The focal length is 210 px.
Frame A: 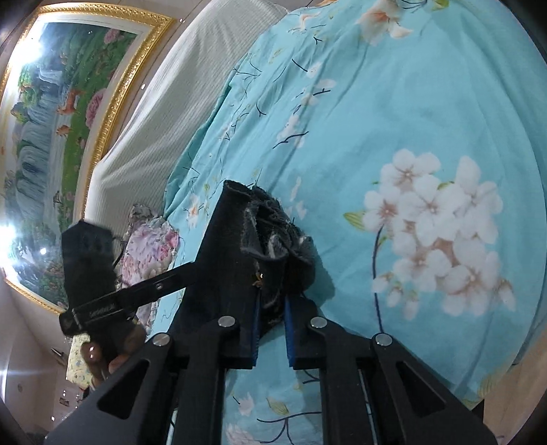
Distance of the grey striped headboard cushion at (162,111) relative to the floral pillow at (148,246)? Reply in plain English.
The floral pillow at (148,246) and the grey striped headboard cushion at (162,111) sit about 17.5 in from each other.

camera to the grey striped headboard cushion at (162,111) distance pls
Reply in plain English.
In camera coordinates, the grey striped headboard cushion at (162,111) has a depth of 21.9 in.

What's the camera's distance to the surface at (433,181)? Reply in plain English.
The surface at (433,181) has a depth from the camera of 2.8 in.

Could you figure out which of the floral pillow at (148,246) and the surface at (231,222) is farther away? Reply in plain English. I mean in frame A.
Of the floral pillow at (148,246) and the surface at (231,222), the more distant from the viewpoint is the floral pillow at (148,246).

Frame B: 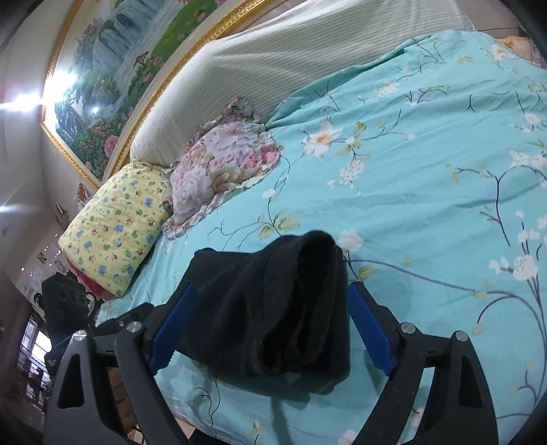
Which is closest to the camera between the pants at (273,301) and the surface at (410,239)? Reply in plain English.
Between the pants at (273,301) and the surface at (410,239), the one that comes first in depth is the pants at (273,301).

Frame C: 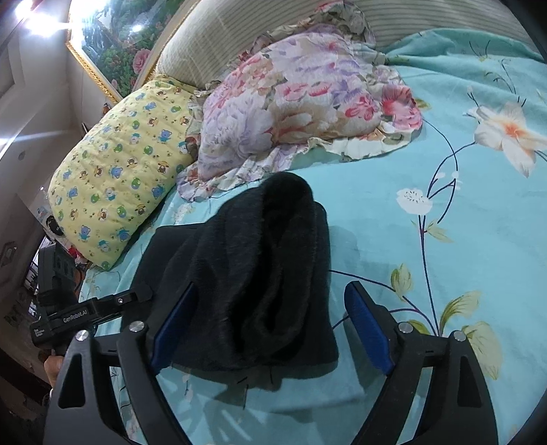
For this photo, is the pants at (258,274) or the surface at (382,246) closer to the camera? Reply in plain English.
Between the pants at (258,274) and the surface at (382,246), the one closer to the camera is the pants at (258,274).

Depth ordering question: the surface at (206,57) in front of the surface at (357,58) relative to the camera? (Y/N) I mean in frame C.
N

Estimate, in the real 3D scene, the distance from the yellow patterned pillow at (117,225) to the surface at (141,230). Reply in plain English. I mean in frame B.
A straight line from the yellow patterned pillow at (117,225) to the surface at (141,230) would be 4.1 in long.

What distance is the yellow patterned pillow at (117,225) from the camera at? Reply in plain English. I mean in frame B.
The camera sees the yellow patterned pillow at (117,225) at a depth of 24.3 in.

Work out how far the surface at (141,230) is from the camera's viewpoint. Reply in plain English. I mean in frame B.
Looking through the camera, the surface at (141,230) is about 25.6 in away.

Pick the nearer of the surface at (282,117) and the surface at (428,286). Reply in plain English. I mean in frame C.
The surface at (282,117) and the surface at (428,286) differ in depth, and the closer of them is the surface at (428,286).

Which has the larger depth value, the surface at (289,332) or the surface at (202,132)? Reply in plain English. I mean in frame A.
Ranking the surface at (289,332) and the surface at (202,132) by depth, the farther comes out as the surface at (202,132).

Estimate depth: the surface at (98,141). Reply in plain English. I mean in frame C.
Seen from the camera, the surface at (98,141) lies at a depth of 15.8 in.

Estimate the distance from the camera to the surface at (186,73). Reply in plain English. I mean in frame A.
In camera coordinates, the surface at (186,73) has a depth of 20.8 in.

